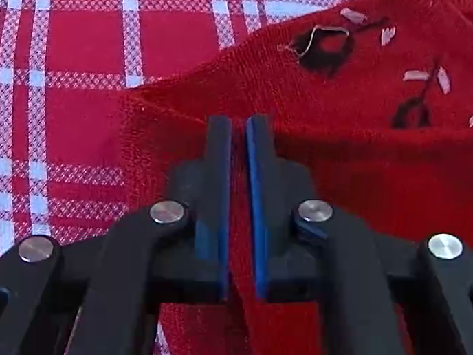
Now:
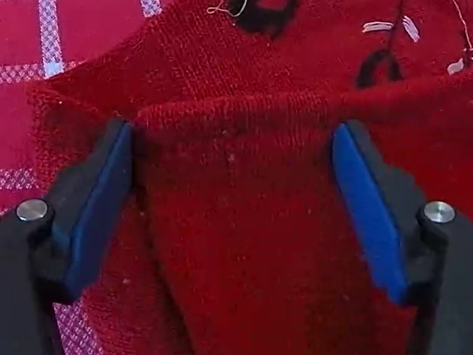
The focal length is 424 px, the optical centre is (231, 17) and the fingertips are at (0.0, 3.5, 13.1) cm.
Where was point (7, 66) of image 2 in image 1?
[91, 73]
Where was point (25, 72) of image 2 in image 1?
[108, 81]
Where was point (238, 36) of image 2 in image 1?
[300, 73]
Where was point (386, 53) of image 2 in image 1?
[420, 101]
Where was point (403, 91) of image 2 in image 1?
[430, 137]
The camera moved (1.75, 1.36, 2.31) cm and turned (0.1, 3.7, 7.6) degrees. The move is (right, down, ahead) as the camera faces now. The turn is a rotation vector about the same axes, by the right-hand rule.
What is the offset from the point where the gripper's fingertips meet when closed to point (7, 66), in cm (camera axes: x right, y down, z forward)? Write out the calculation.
Match in image 1: (91, 73)
Lens distortion: too large to triangulate
Depth ≈ 13.9 cm
Right of the camera ≈ -8.2 cm
Down from the camera ≈ 1.8 cm
Offset = (right, down, depth) − fingertips = (-8.2, 1.8, 13.9) − (0.0, 3.5, 13.1) = (-8.2, -1.7, 0.8) cm
Between the fingers? no
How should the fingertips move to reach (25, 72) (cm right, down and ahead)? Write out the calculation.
Match in image 1: (108, 81)
Lens distortion: too large to triangulate
Depth ≈ 13.9 cm
Right of the camera ≈ -7.4 cm
Down from the camera ≈ 2.0 cm
Offset = (right, down, depth) − fingertips = (-7.4, 2.0, 13.9) − (0.0, 3.5, 13.1) = (-7.4, -1.5, 0.8) cm
Between the fingers? no
